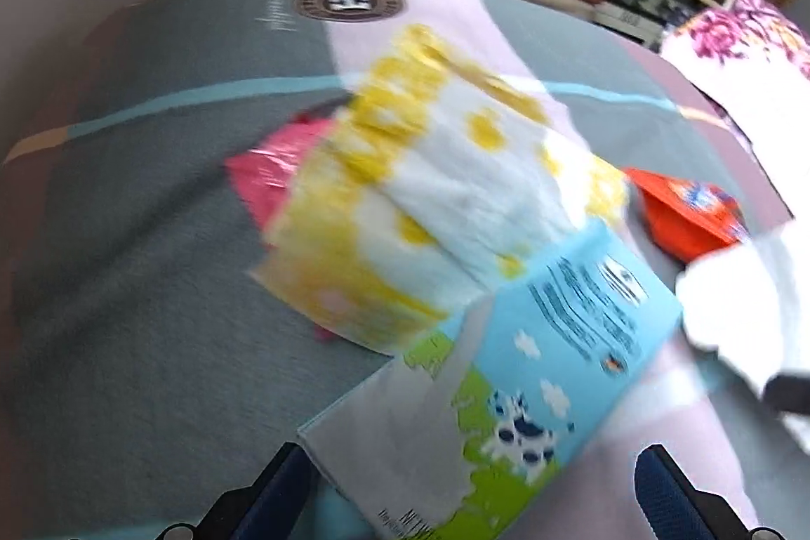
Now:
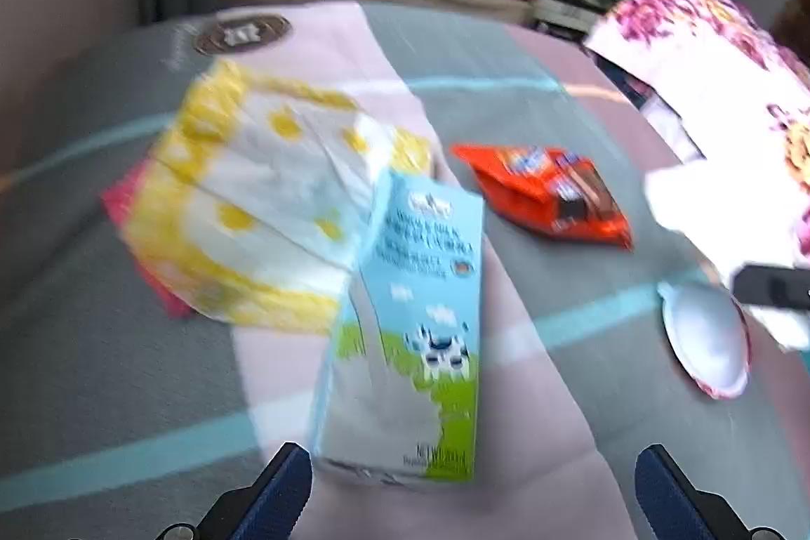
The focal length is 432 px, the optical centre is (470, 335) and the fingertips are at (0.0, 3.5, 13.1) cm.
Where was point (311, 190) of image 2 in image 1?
[504, 218]
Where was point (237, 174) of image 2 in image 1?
[427, 187]
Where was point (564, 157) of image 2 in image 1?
[720, 195]
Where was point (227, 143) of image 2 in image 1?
[413, 144]
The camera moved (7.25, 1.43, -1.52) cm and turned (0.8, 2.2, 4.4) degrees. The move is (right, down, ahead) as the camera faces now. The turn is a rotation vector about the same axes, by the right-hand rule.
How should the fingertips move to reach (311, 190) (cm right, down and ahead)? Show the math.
In image 1: (504, 218)
Lens distortion: too large to triangulate
Estimated depth ≈ 16.3 cm
Right of the camera ≈ -6.6 cm
Down from the camera ≈ -6.0 cm
Offset = (right, down, depth) − fingertips = (-6.6, -6.0, 16.3) − (0.0, 3.5, 13.1) = (-6.6, -9.5, 3.2) cm
Between the fingers? no
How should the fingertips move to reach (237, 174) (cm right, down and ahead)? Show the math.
In image 1: (427, 187)
Lens distortion: too large to triangulate
Estimated depth ≈ 14.2 cm
Right of the camera ≈ -9.1 cm
Down from the camera ≈ -6.3 cm
Offset = (right, down, depth) − fingertips = (-9.1, -6.3, 14.2) − (0.0, 3.5, 13.1) = (-9.1, -9.8, 1.1) cm
Between the fingers? no
